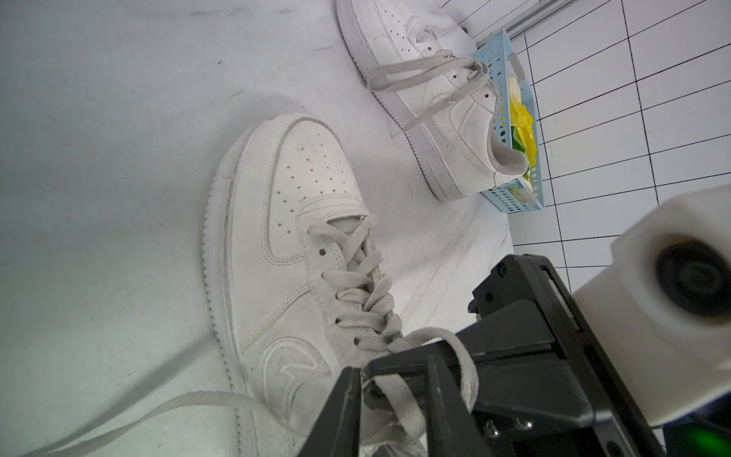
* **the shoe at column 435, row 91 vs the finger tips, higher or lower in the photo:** Higher.
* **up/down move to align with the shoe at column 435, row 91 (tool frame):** Up: 88 millimeters.
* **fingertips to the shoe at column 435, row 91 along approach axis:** 250 millimeters.
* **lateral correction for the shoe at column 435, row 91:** Right.
